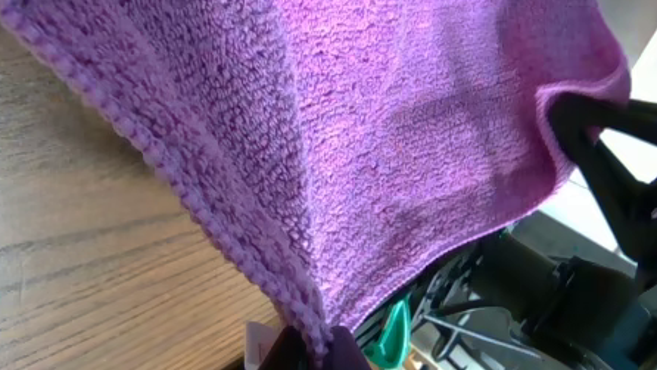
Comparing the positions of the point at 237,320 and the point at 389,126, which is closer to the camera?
the point at 389,126

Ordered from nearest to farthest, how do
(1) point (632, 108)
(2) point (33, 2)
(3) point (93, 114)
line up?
1. (2) point (33, 2)
2. (3) point (93, 114)
3. (1) point (632, 108)

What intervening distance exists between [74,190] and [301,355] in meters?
0.080

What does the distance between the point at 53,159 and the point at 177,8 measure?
4.7 cm

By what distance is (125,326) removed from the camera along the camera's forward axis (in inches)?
6.57

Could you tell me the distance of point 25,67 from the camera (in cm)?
9.7

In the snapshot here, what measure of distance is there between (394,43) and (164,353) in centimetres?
15.3

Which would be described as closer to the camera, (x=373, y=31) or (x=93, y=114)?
(x=93, y=114)

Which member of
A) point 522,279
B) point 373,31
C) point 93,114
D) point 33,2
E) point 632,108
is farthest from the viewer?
point 522,279

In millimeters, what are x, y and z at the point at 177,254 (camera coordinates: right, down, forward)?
(-53, 24, 168)

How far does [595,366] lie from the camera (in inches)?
14.10

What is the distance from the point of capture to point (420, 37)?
7.32 inches

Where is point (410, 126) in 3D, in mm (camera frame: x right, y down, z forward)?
(32, -23, 190)

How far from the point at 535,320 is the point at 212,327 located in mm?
285

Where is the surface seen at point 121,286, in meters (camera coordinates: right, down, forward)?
(-0.068, 0.033, 0.155)

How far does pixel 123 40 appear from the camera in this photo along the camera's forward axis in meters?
0.099

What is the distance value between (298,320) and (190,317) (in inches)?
4.95

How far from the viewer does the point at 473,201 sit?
0.211m

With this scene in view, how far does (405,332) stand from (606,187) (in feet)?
0.648

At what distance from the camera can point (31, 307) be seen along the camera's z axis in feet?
0.430

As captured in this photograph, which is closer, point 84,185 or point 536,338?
point 84,185

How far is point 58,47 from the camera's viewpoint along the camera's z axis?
89 millimetres

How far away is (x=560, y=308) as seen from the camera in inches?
15.03
